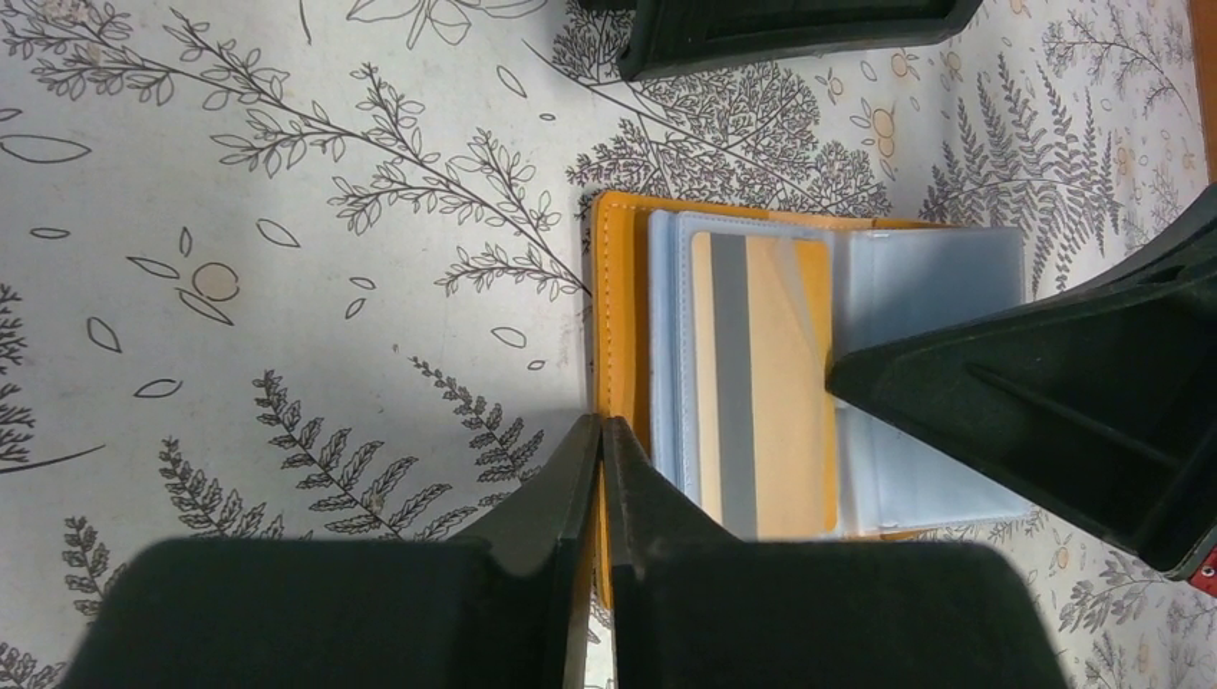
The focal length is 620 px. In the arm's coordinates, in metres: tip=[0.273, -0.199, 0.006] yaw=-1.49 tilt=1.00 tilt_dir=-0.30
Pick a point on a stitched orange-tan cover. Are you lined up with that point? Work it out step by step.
Stitched orange-tan cover: pixel (620, 330)
Going straight down, the gripper lands at: (593, 426)
Offset right in the picture ≈ 0.005 m
Offset up in the picture ≈ 0.024 m
Picture right, in the arm's axes = (cos(yaw), sin(yaw)) = (cos(-1.49), sin(-1.49)) = (0.081, -0.997)
Picture up, in the arm's axes = (-sin(yaw), cos(yaw)) = (0.997, 0.081)
Move = offset right × picture right + offset up × picture up = 0.005 × (0.081, -0.997) + 0.024 × (0.997, 0.081) = (0.024, -0.003) m
New position = tip + move = (0.273, -0.199) + (0.024, -0.003) = (0.297, -0.202) m
Length of the move = √(0.024² + (-0.003)²) = 0.024 m
Lined up (within 0.02 m)? 0.024 ≥ 0.02, so no
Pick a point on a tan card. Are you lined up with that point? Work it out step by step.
Tan card: pixel (761, 379)
Going straight down, the gripper lands at: (593, 426)
Offset right in the picture ≈ 0.043 m
Offset up in the picture ≈ 0.012 m
Picture right, in the arm's axes = (cos(yaw), sin(yaw)) = (cos(-1.49), sin(-1.49)) = (0.081, -0.997)
Picture up, in the arm's axes = (-sin(yaw), cos(yaw)) = (0.997, 0.081)
Move = offset right × picture right + offset up × picture up = 0.043 × (0.081, -0.997) + 0.012 × (0.997, 0.081) = (0.015, -0.042) m
New position = tip + move = (0.273, -0.199) + (0.015, -0.042) = (0.288, -0.241) m
Length of the move = √(0.015² + (-0.042)²) = 0.045 m
Lined up (within 0.02 m)? 0.045 ≥ 0.02, so no
